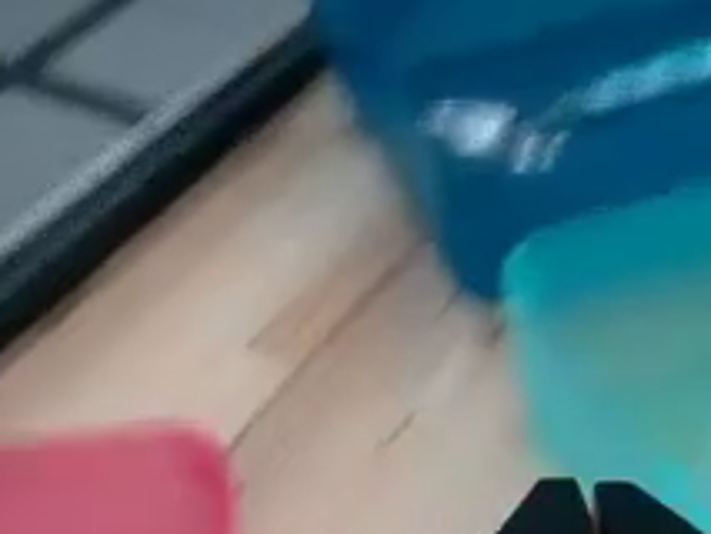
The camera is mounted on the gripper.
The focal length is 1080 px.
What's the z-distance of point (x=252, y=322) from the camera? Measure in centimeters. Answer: Approximately 38.8cm.
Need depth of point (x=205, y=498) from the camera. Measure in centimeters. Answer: That's 27.2cm.
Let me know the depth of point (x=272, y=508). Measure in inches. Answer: 12.9in or so.
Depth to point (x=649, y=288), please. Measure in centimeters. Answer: It's roughly 37.7cm from the lens.
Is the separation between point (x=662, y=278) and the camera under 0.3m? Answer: no
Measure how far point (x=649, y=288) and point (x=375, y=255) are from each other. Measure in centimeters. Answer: Around 10.2cm.
